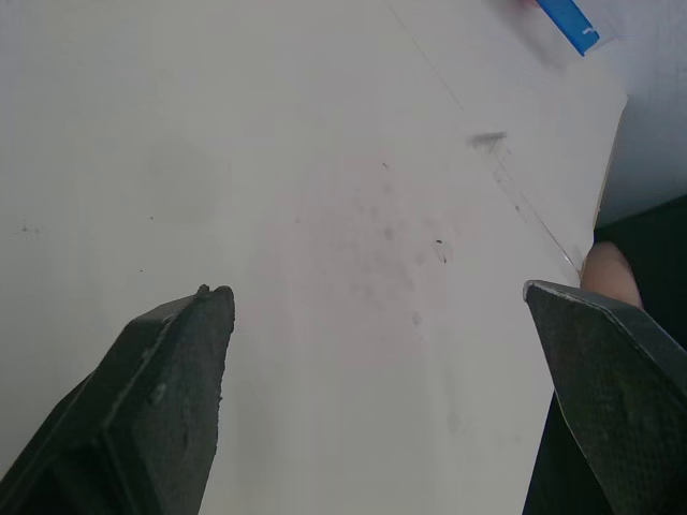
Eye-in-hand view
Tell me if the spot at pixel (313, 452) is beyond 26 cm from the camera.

no

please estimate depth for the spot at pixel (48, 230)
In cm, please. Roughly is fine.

Somewhere near 13 cm.

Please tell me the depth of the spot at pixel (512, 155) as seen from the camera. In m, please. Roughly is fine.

Somewhere near 0.34 m.

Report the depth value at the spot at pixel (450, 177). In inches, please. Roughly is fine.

Around 11 in.

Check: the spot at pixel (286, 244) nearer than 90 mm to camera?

no

